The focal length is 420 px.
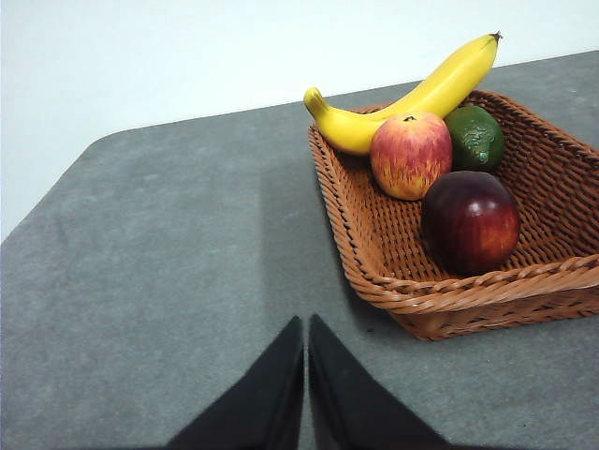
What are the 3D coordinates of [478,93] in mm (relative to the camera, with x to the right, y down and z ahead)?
(175, -134, 433)

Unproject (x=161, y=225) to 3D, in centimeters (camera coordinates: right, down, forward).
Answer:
(-14.5, 0.0, 42.4)

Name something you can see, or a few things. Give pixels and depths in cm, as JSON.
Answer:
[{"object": "brown wicker basket", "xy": [450, 303], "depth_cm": 20.4}, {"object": "dark maroon plum", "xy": [469, 220], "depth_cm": 26.3}, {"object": "banana", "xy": [429, 96], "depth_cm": 40.2}, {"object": "green fruit", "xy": [475, 137], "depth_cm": 36.8}, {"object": "red-and-yellow apple", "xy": [411, 155], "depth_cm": 34.3}]

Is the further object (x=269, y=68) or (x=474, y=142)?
(x=269, y=68)

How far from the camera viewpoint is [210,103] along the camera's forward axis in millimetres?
695

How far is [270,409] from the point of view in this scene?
76 millimetres

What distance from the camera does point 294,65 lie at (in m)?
0.68

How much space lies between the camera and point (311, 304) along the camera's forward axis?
0.985 ft

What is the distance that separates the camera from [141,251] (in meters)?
0.39

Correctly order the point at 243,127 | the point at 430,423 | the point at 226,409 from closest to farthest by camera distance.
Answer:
the point at 226,409
the point at 430,423
the point at 243,127

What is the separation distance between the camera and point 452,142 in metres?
0.38

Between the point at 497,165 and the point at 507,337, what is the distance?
181 mm

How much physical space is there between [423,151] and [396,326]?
148 millimetres

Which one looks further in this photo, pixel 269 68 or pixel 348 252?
pixel 269 68

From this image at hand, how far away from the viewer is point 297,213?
1.340ft

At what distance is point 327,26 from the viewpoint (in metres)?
0.66

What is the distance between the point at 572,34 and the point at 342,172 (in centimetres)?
60.3
